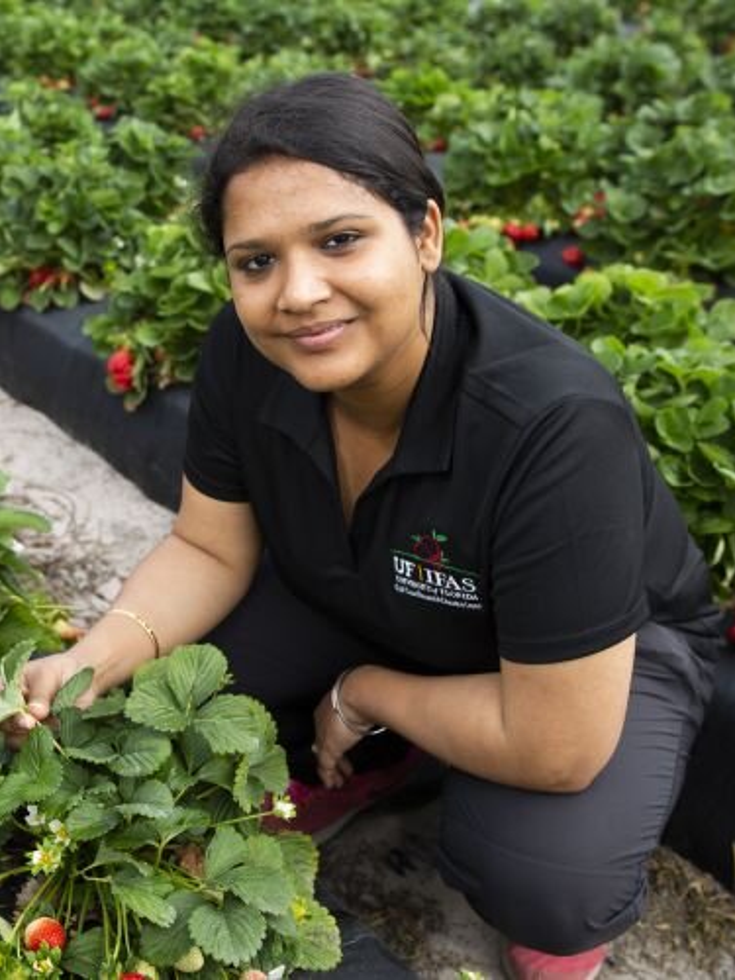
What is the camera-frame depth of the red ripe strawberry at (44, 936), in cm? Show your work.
Edge pixels: (22, 935), (66, 935)
Real size across the view ≈ 6.2 cm
Size in pixels = 66 − 22 = 44 px
Focal length ≈ 1170 px
Distance from the camera = focal length × real size ÷ size in pixels = 1170 × 6.2 ÷ 44 = 164.9 cm
